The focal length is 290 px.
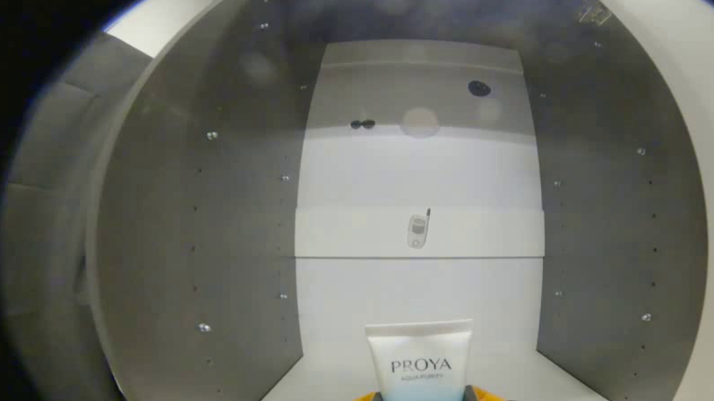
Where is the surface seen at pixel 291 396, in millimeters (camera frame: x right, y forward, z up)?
(-91, 248, -240)

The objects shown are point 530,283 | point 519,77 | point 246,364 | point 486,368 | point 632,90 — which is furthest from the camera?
point 519,77

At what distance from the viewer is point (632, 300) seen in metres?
0.14

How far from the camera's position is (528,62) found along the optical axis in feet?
1.34

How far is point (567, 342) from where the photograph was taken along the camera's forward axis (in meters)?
0.23

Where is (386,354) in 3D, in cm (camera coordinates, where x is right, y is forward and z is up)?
(1.0, 10.6, -7.5)

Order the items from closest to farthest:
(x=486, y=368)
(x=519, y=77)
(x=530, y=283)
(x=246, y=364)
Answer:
(x=246, y=364) < (x=486, y=368) < (x=530, y=283) < (x=519, y=77)

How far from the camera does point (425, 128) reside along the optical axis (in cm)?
43.5

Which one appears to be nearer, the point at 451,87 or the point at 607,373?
the point at 607,373

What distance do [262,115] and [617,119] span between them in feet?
1.24

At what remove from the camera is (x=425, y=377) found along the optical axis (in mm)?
99

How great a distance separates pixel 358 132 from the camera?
44.7 centimetres

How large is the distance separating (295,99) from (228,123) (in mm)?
177

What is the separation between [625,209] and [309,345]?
1.483 ft

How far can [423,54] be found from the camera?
1.587ft

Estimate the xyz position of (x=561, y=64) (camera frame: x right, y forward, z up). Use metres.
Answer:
(0.265, 0.291, 0.244)

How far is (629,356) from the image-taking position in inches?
4.83

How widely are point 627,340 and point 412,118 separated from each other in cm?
44.4

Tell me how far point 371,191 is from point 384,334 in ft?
1.04

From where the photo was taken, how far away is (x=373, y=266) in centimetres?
38.7

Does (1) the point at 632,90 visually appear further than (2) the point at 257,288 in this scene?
No

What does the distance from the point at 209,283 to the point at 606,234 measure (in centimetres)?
37.6

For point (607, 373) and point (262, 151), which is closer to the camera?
point (607, 373)
